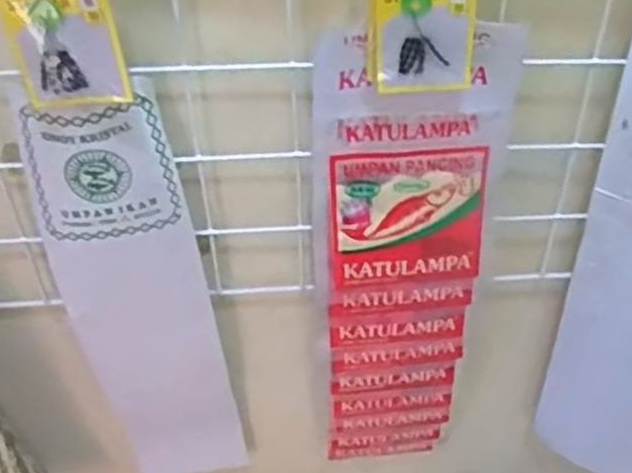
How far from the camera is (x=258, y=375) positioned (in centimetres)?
62.5

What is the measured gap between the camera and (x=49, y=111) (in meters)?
0.407

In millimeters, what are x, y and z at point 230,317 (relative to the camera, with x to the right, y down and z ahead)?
(-65, 62, 569)

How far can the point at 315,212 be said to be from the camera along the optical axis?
0.473m

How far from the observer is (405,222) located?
1.537ft

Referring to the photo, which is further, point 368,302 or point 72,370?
point 72,370

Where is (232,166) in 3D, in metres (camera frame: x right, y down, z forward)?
(-0.052, -0.044, 0.475)

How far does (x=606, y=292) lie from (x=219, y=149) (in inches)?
11.36

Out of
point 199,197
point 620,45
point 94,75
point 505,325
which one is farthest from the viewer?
point 505,325

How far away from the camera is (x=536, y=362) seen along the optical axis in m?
0.638

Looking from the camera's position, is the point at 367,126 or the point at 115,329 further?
the point at 115,329

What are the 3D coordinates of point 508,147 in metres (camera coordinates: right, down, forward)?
(0.119, -0.055, 0.447)

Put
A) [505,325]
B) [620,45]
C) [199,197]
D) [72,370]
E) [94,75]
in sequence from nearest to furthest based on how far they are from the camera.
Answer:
[94,75], [620,45], [199,197], [505,325], [72,370]

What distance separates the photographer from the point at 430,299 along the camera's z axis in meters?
0.510

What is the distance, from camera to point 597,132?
0.453 m

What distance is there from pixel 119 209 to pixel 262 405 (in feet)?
0.874

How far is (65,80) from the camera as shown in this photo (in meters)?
0.384

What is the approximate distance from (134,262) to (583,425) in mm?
383

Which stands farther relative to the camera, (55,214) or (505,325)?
(505,325)

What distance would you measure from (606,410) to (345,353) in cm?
21.7

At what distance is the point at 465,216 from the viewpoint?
46.8cm

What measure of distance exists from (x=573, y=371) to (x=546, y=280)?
0.084 meters

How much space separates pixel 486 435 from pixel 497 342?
16.2 cm
